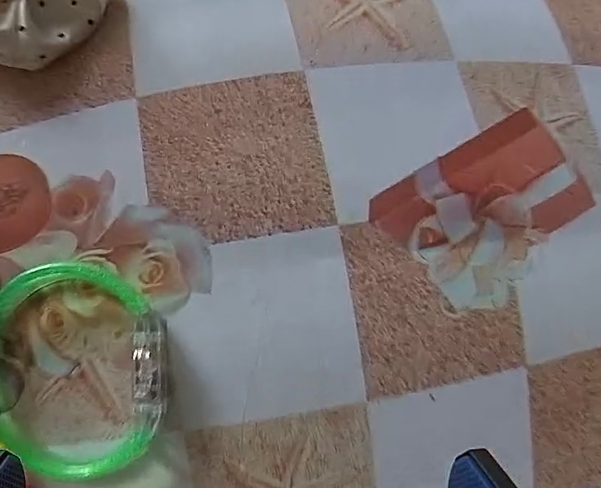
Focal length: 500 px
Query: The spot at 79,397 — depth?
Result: 6.4 inches.
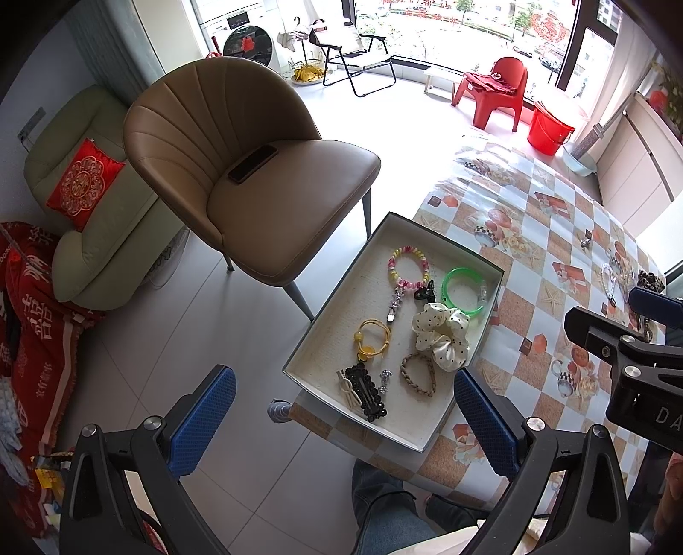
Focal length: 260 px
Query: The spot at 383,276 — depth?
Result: 15.6 inches.
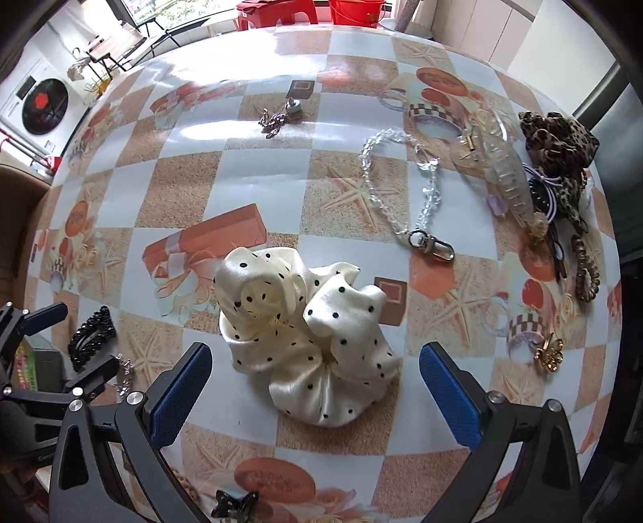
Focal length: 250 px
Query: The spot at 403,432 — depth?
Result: 4.7 inches.
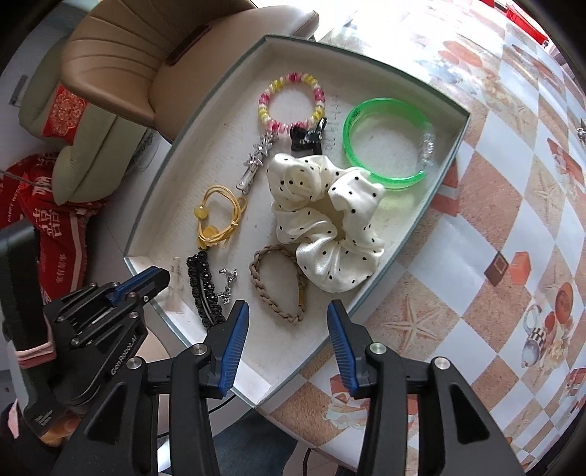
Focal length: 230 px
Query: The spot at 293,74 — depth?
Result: 6.6 inches.
